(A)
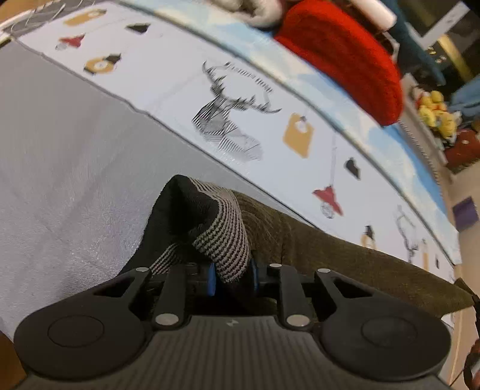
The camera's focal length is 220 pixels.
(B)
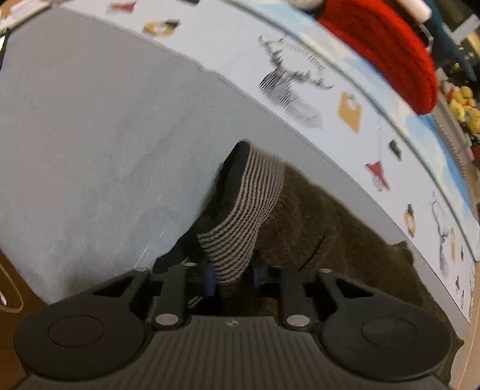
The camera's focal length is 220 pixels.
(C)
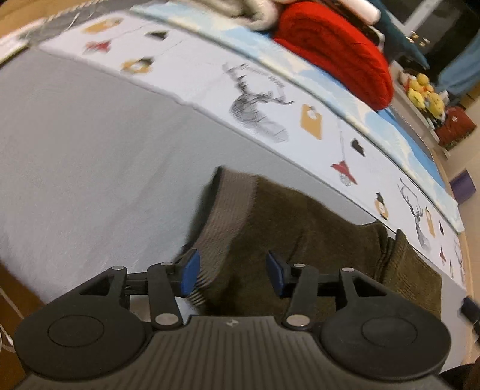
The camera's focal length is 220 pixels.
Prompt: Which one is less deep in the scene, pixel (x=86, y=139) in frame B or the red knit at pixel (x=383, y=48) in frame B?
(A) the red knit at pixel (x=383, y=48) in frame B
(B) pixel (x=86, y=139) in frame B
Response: (B) pixel (x=86, y=139) in frame B

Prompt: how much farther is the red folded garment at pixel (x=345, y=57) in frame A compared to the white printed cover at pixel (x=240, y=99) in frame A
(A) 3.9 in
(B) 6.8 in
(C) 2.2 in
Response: (B) 6.8 in

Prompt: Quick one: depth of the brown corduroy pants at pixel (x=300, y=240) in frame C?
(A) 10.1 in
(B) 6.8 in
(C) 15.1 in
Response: (A) 10.1 in

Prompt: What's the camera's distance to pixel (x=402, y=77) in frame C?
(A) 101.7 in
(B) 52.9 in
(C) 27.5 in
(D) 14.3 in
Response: (B) 52.9 in

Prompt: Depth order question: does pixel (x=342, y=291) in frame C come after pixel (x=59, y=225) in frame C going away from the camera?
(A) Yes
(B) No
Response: (B) No

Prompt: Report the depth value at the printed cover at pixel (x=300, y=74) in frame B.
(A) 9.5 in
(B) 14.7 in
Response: (B) 14.7 in

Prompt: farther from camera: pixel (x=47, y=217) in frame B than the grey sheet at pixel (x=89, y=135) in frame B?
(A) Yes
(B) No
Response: (B) No

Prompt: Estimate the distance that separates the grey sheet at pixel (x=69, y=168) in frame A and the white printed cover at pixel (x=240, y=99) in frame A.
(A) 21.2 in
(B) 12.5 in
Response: (B) 12.5 in

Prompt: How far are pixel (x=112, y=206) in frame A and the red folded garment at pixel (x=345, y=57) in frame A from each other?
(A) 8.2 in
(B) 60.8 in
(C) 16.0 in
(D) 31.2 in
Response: (D) 31.2 in

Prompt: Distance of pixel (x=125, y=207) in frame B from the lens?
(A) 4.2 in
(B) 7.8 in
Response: (B) 7.8 in

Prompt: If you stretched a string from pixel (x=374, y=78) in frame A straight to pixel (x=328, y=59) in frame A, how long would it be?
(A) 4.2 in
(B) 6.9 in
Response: (B) 6.9 in

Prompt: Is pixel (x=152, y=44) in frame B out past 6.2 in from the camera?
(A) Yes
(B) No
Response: (A) Yes

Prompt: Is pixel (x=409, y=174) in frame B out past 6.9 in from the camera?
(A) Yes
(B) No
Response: (A) Yes

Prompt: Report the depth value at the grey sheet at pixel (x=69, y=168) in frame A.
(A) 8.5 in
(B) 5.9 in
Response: (A) 8.5 in

